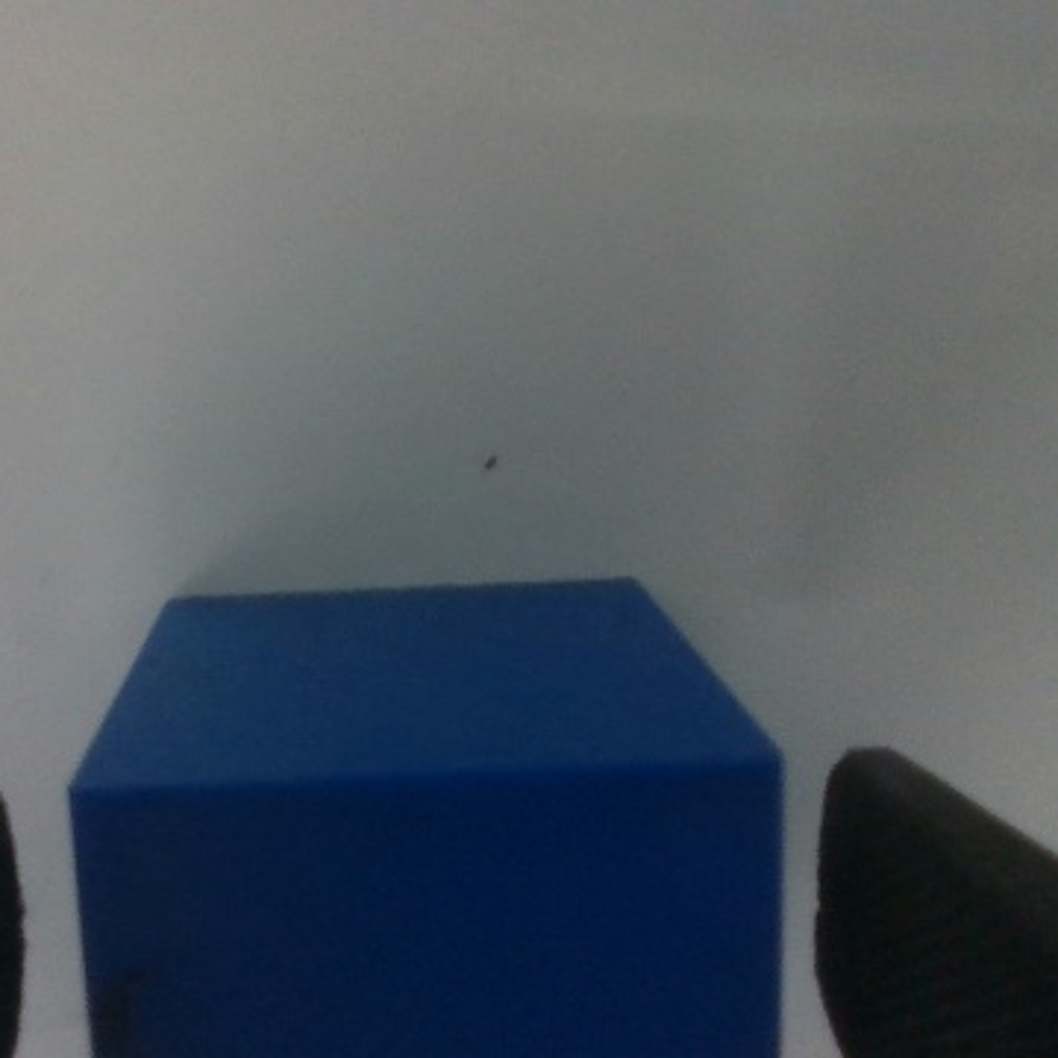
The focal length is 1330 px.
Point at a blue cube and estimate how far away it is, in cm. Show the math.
Position in the image: (427, 792)
Edge pixels: (74, 819), (780, 819)
Span in the image = 780 - 74 = 706 px
Physical span ≈ 5.4 cm
Depth = focal length · physical span / span in the image = 1330 · 5.4 / 706 = 10.2 cm
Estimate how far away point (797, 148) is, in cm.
14.6
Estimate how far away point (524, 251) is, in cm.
14.6
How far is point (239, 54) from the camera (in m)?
0.142
